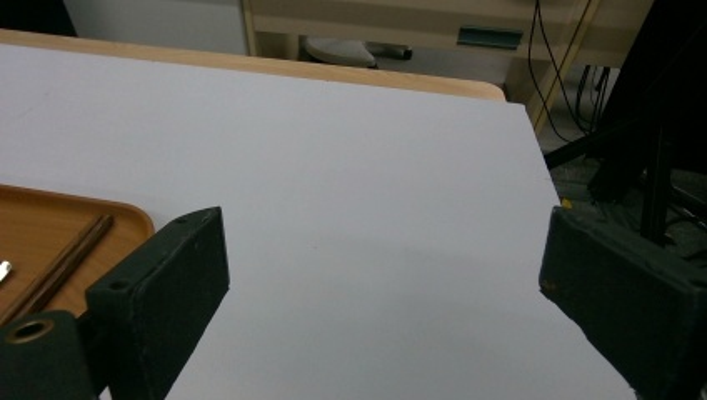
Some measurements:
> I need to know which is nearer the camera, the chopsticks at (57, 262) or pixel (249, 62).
The chopsticks at (57, 262).
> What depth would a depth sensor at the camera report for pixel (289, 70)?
17.5 in.
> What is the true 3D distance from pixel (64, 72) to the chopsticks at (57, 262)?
11.3 in.
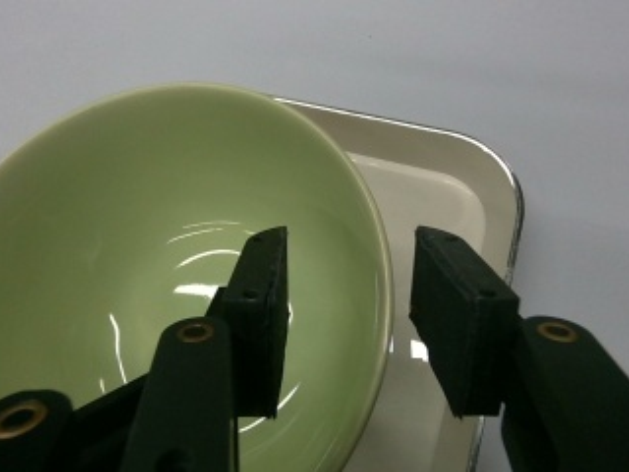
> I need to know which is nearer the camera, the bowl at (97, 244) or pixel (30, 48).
The bowl at (97, 244).
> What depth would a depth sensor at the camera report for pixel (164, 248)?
6.0 in.
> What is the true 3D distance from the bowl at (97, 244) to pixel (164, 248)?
0.9 in.
